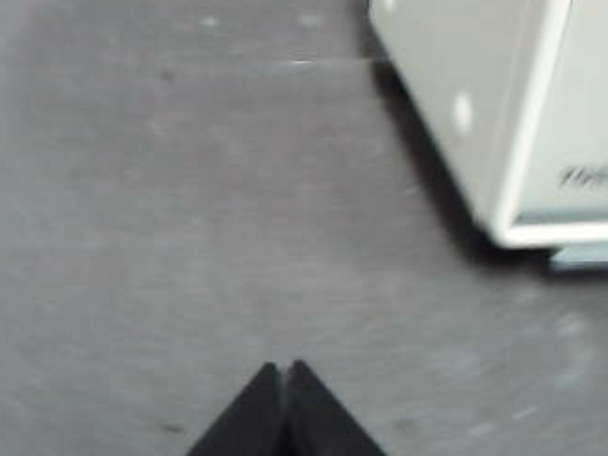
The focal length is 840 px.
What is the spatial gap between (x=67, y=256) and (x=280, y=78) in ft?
0.611

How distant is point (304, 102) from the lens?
447 mm

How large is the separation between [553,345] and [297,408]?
0.222 meters

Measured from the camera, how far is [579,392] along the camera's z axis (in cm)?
29.0

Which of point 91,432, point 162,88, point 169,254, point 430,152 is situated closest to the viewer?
point 91,432

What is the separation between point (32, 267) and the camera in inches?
12.68

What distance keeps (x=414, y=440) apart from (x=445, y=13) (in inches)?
6.77

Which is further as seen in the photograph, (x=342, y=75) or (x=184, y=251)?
(x=342, y=75)

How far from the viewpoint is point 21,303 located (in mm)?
306

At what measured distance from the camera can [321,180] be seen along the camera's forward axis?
0.386 metres

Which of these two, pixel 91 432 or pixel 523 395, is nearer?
pixel 91 432

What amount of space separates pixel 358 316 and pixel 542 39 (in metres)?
0.117

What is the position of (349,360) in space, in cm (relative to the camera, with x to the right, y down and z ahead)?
(1.6, 4.6, 29.4)

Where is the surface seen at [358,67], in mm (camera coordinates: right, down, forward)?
(32, -93, 485)

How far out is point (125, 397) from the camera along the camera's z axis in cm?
27.4

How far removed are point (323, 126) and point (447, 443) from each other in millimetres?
201

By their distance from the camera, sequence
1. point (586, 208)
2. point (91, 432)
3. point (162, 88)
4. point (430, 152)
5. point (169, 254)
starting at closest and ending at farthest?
1. point (91, 432)
2. point (586, 208)
3. point (169, 254)
4. point (430, 152)
5. point (162, 88)

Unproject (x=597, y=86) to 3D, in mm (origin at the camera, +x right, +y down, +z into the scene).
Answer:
(96, -47, 276)

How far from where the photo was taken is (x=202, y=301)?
31.4 cm

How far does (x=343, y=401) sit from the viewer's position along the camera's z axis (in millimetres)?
279

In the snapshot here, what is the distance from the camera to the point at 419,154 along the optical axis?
1.345 feet

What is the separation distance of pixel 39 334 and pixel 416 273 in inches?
5.64

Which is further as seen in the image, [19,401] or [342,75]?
[342,75]
